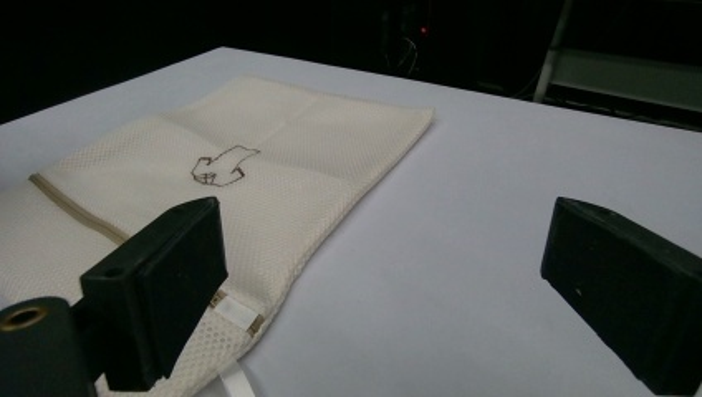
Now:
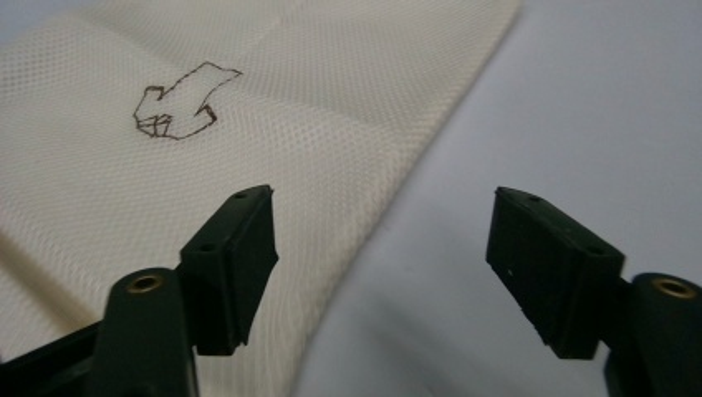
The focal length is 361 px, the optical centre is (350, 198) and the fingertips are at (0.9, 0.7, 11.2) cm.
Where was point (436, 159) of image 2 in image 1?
[374, 198]
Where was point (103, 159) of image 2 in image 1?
[172, 196]
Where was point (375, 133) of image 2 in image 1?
[338, 182]
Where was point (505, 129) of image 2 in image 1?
[418, 184]
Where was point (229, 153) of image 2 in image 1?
[251, 193]
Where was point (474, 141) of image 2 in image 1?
[397, 189]
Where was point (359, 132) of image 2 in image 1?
[329, 182]
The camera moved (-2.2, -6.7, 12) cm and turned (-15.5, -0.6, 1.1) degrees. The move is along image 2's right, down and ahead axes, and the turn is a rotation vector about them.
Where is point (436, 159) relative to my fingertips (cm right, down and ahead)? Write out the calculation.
In image 1: (374, 198)
Lens distortion: small
With the camera's turn undone = (374, 198) rotated by (15.5, 0.6, -1.1) degrees = (378, 97)
Parallax in y = 97 - 159 = -62 px
Pixels from centre = 97 - 198 = -101 px
Depth = (focal length × move down - pixels from centre × move ahead) / parallax = (361 × (-6.7) - (-101) × 12) / (-62) = (-2418.7 - (-1212)) / (-62) = -1206.7 / (-62) = 19.5 cm
Right of the camera = (x - centre x) × depth / focal length = (436 - 350) × 19.5 / 361 = 4.6 cm
Down from the camera = (y - centre y) × depth / focal length = (159 - 198) × 19.5 / 361 = -2.1 cm
From the fingertips = (right, down, depth) - fingertips = (4.6, -2.1, 19.5) - (0.9, 0.7, 11.2) = (3.7, -2.8, 8.3) cm
Between the fingers? no
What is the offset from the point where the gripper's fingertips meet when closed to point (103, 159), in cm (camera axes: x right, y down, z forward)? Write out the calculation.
In image 1: (172, 196)
Lens distortion: small
With the camera's turn undone = (172, 196) rotated by (15.5, 0.6, -1.1) degrees = (169, 100)
Parallax in x = 169 - 103 = 66 px
Pixels from centre = 169 - 350 = -181 px
Depth = (focal length × move right - pixels from centre × move ahead) / parallax = (361 × (-2.2) - (-181) × 12) / 66 = (-794.2 - (-2172)) / 66 = 1377.8 / 66 = 20.9 cm
Right of the camera = (x - centre x) × depth / focal length = (103 - 350) × 20.9 / 361 = -14.3 cm
Down from the camera = (y - centre y) × depth / focal length = (159 - 198) × 20.9 / 361 = -2.3 cm
From the fingertips = (right, down, depth) - fingertips = (-14.3, -2.3, 20.9) - (0.9, 0.7, 11.2) = (-15.2, -3.0, 9.7) cm
Between the fingers? no
